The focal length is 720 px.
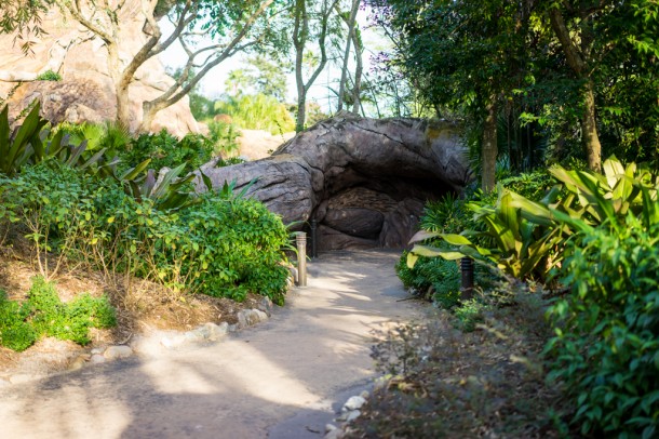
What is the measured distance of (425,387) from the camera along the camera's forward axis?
3.99 m

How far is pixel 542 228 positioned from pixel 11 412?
5044mm

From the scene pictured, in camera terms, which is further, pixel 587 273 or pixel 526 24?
pixel 526 24

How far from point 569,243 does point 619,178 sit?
2401 mm

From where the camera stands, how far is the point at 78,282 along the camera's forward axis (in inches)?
290

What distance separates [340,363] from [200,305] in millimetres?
2288

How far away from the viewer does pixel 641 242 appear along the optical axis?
11.7 ft

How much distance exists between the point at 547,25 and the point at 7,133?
25.2 feet

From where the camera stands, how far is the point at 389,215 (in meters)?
18.7

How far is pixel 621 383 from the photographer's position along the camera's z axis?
10.4 ft

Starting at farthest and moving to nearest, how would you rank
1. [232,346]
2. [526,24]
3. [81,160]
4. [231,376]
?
1. [526,24]
2. [81,160]
3. [232,346]
4. [231,376]

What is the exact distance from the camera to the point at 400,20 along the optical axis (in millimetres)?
11938

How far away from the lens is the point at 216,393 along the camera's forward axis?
5.48m

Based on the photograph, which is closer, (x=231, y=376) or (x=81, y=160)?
(x=231, y=376)

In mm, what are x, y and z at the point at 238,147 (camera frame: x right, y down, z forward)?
(-3088, -2430, 24219)

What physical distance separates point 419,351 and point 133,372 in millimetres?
2534

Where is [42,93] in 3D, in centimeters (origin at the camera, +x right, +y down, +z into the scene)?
(-893, -392, 2228)

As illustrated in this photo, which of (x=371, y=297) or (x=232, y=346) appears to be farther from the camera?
(x=371, y=297)

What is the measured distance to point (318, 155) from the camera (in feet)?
50.7

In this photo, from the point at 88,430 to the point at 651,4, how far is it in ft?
24.8

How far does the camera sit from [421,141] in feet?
50.8

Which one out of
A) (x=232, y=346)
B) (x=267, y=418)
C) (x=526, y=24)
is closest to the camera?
(x=267, y=418)

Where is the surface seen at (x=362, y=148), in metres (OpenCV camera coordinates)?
(0.73, -1.56, 15.81)
